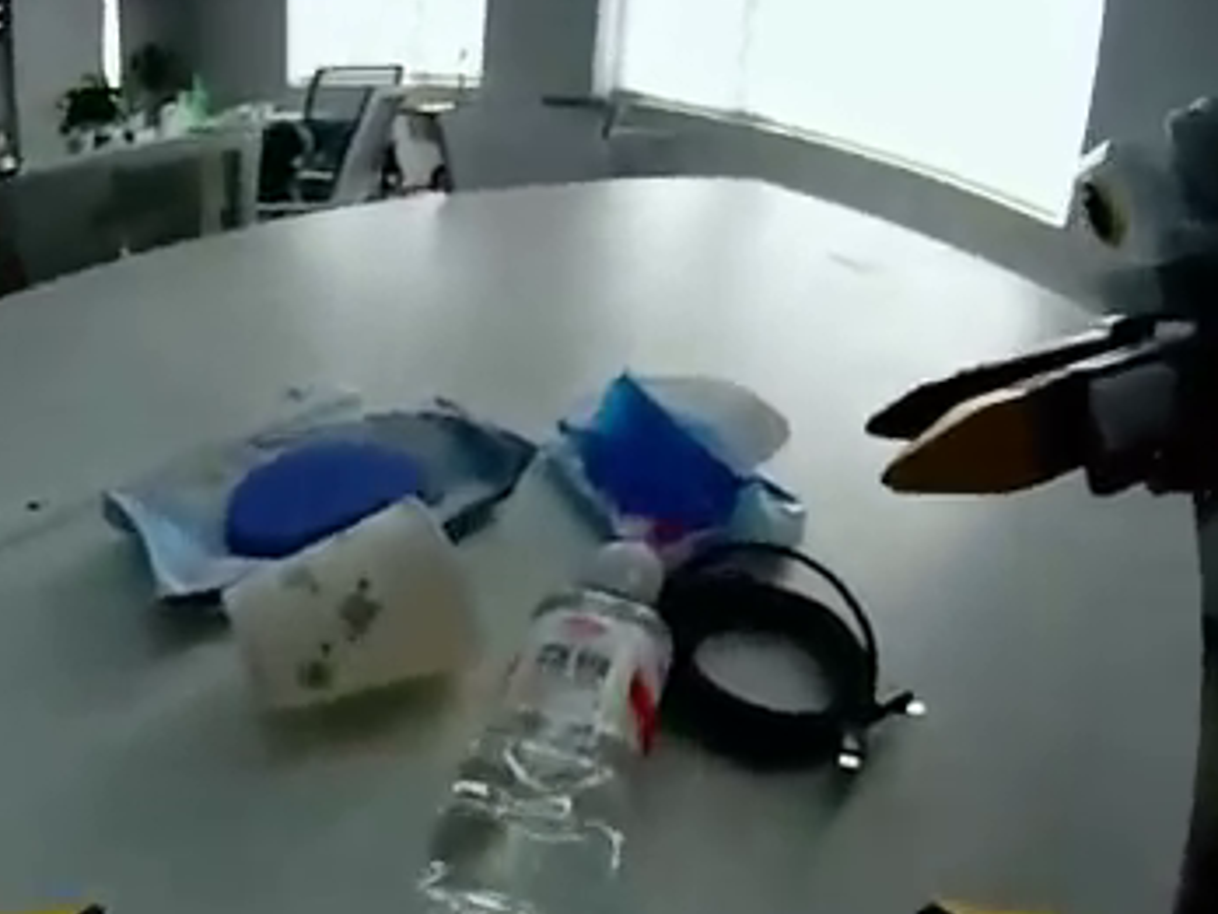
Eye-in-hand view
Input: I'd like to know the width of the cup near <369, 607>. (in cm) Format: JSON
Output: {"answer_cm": 5.7}
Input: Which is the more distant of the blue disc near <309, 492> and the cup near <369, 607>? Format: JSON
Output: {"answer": "blue disc"}
